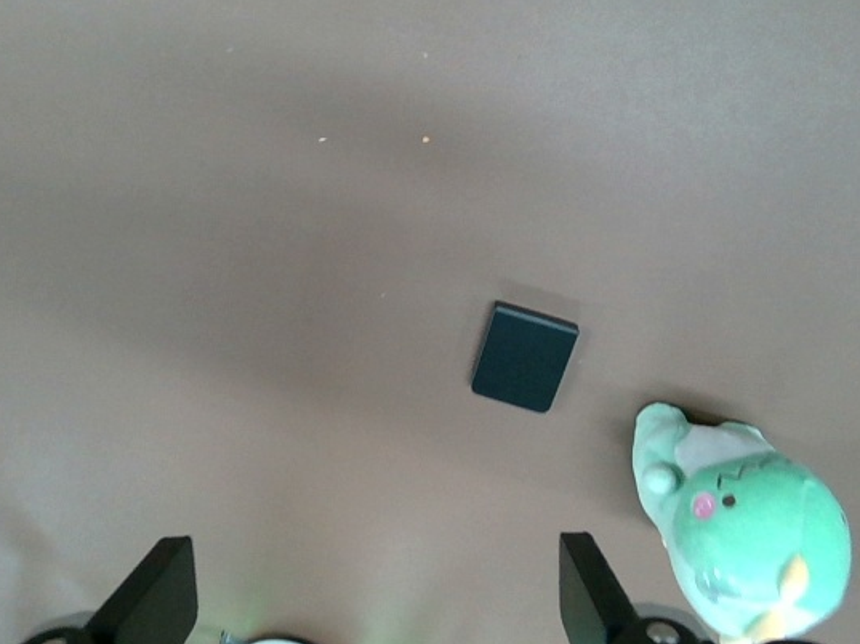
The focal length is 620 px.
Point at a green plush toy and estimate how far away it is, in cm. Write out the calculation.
Pixel: (755, 532)
Opposite edges: (701, 426), (803, 631)
Size in pixels = √((803 − 701)² + (631 − 426)²) = 229 px
Actual size ≈ 14.9 cm
Depth = focal length × actual size ÷ size in pixels = 620 × 14.9 ÷ 229 = 40.3 cm
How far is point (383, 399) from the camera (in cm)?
57.0
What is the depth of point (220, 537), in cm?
66.4
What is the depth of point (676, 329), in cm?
50.2
